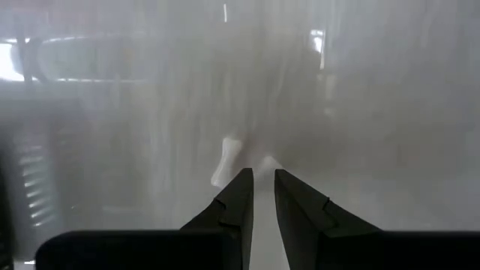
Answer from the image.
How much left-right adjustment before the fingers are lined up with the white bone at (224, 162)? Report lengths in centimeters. left by 1.9 centimeters
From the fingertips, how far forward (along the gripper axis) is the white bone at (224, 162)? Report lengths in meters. about 0.009 meters
